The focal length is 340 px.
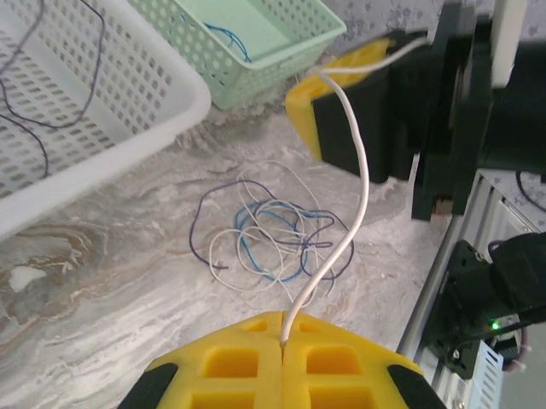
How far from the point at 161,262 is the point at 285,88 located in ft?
1.082

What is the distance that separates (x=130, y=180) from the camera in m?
0.321

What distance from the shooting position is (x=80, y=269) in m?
0.264

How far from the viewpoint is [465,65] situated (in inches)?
5.32

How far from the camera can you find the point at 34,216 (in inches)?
6.90

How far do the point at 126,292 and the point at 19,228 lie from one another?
0.096m

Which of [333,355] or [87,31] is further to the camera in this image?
[87,31]

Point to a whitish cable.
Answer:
[364,179]

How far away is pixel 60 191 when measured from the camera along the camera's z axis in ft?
0.604

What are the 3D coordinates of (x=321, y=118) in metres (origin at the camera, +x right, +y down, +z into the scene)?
(0.021, -0.041, 0.161)

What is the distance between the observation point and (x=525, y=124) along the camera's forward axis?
129 millimetres

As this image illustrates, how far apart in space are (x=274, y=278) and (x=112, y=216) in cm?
16.3

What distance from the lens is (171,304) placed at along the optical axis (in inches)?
11.09

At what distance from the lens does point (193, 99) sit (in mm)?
266

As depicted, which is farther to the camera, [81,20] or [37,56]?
[37,56]

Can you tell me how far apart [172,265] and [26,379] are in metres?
0.124

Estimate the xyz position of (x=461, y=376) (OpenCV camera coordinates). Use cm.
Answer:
(21.1, 19.5, 37.7)
